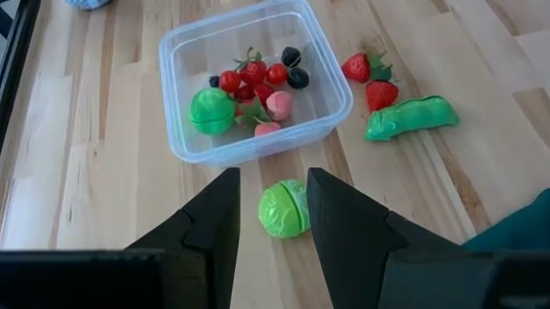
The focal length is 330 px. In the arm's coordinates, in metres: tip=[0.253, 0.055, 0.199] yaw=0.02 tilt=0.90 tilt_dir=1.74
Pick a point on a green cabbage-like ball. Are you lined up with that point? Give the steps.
Green cabbage-like ball: pixel (280, 208)
Going straight down, the gripper lands at: (307, 274)
Gap right in the picture ≈ -0.018 m
Gap up in the picture ≈ 0.049 m
Picture right, in the arm's axes = (cos(yaw), sin(yaw)) = (cos(0.02), sin(0.02)) = (1.000, 0.020)
Picture up, in the arm's axes = (-sin(yaw), cos(yaw)) = (-0.020, 1.000)
Move = gap right * picture right + gap up * picture up = -0.018 * (1.000, 0.020) + 0.049 * (-0.020, 1.000) = (-0.019, 0.049) m
Goal = tip + move = (0.253, 0.055) + (-0.019, 0.049) = (0.234, 0.104) m
Distance to move = sqrt((-0.019)^2 + 0.049^2) = 0.053 m
Lined up (within 0.02 m)? 0.053 >= 0.02, so no
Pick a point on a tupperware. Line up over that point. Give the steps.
Tupperware: pixel (252, 78)
Going straight down, the gripper lands at: (307, 274)
Gap right in the picture ≈ -0.043 m
Gap up in the picture ≈ 0.202 m
Picture right, in the arm's axes = (cos(yaw), sin(yaw)) = (cos(0.02), sin(0.02)) = (1.000, 0.020)
Picture up, in the arm's axes = (-sin(yaw), cos(yaw)) = (-0.020, 1.000)
Move = gap right * picture right + gap up * picture up = -0.043 * (1.000, 0.020) + 0.202 * (-0.020, 1.000) = (-0.047, 0.201) m
Goal = tip + move = (0.253, 0.055) + (-0.047, 0.201) = (0.206, 0.256) m
Distance to move = sqrt((-0.047)^2 + 0.201^2) = 0.206 m
Lined up before moving (within 0.02 m)? 0.206 >= 0.02, so no
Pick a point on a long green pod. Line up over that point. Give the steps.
Long green pod: pixel (411, 116)
Going straight down, the gripper lands at: (307, 274)
Gap right in the picture ≈ 0.114 m
Gap up in the picture ≈ 0.137 m
Picture right, in the arm's axes = (cos(yaw), sin(yaw)) = (cos(0.02), sin(0.02)) = (1.000, 0.020)
Picture up, in the arm's axes = (-sin(yaw), cos(yaw)) = (-0.020, 1.000)
Move = gap right * picture right + gap up * picture up = 0.114 * (1.000, 0.020) + 0.137 * (-0.020, 1.000) = (0.111, 0.139) m
Goal = tip + move = (0.253, 0.055) + (0.111, 0.139) = (0.364, 0.194) m
Distance to move = sqrt(0.111^2 + 0.139^2) = 0.178 m
Lined up before moving (within 0.02 m)? 0.178 >= 0.02, so no
